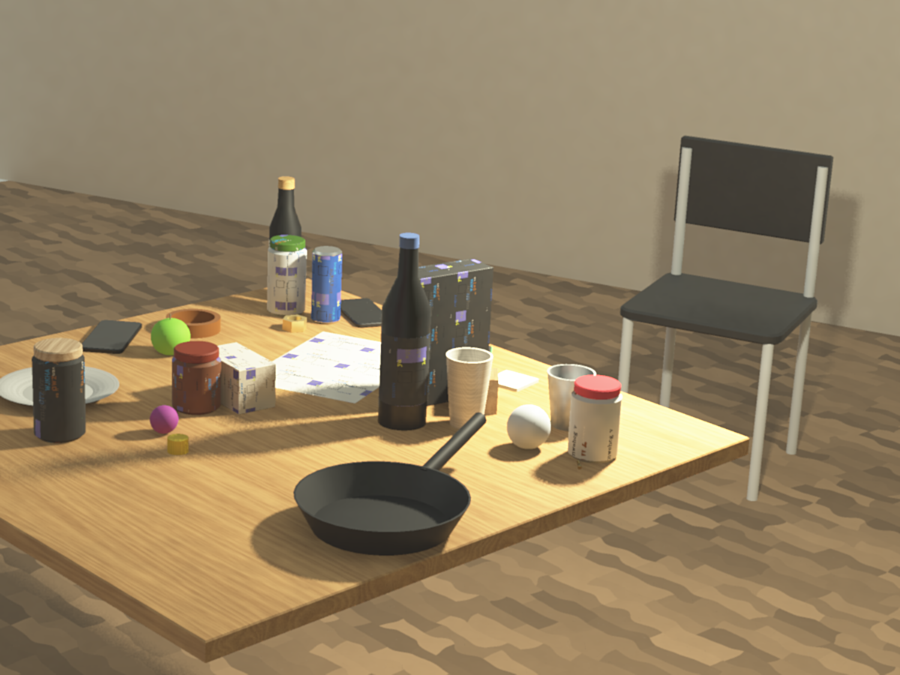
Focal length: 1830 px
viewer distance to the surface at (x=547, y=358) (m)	5.8
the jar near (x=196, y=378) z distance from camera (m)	2.8
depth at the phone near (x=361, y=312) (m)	3.4
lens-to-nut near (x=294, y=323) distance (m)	3.2
